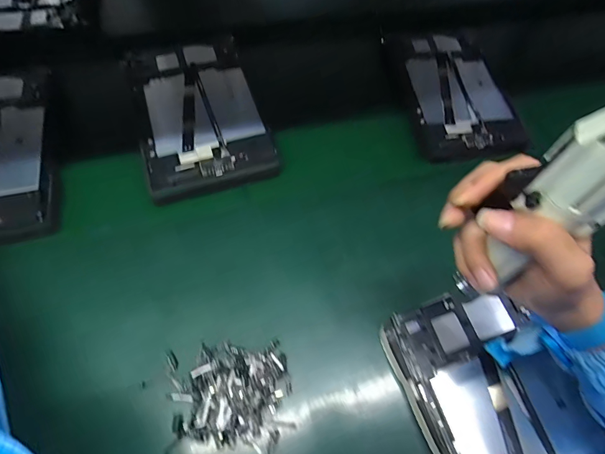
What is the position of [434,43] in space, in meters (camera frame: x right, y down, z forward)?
(0.209, -0.288, 0.578)

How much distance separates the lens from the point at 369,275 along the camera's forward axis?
1.355ft

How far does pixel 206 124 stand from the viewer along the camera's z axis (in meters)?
0.498

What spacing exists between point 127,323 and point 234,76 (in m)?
0.347

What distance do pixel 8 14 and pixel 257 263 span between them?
0.526m

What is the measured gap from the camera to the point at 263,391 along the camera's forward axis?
357mm

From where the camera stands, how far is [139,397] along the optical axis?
360mm

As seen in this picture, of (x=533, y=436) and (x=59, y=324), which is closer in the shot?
(x=533, y=436)

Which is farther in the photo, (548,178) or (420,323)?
(420,323)

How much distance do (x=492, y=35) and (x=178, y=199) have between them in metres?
1.406

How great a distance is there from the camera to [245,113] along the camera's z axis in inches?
19.91

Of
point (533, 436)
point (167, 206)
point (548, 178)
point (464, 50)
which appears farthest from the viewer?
point (464, 50)

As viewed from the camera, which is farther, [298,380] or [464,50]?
[464,50]

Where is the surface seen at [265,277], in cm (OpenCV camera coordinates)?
(-3.9, 5.5, 42.7)

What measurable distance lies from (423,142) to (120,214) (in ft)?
1.238

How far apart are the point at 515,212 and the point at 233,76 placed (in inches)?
17.70

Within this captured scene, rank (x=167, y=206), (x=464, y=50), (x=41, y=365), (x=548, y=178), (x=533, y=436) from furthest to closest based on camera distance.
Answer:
(x=464, y=50) → (x=167, y=206) → (x=41, y=365) → (x=533, y=436) → (x=548, y=178)

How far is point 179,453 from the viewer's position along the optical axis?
335 mm

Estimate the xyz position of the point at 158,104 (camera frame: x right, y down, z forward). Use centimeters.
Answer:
(-18.5, -16.0, 51.9)

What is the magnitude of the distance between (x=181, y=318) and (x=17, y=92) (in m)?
0.376

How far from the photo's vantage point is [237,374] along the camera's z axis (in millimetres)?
359

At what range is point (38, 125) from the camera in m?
0.496

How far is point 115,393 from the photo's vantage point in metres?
0.360
